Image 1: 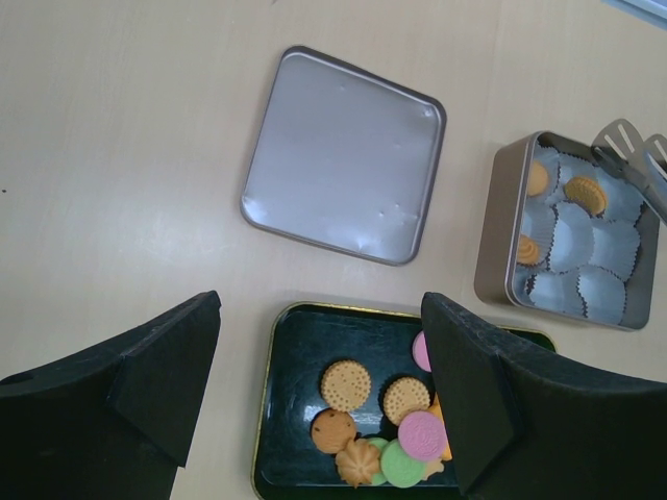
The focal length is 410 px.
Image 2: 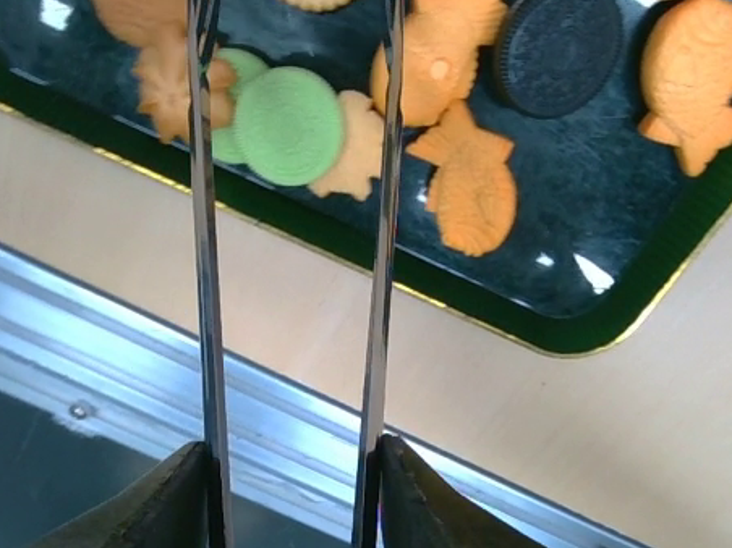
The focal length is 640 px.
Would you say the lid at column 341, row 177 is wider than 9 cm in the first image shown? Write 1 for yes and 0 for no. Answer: 1
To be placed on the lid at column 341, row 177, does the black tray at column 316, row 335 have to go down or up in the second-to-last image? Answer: up
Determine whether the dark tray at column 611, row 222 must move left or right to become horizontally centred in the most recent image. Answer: left
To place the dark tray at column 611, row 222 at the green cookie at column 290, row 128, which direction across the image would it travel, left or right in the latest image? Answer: left
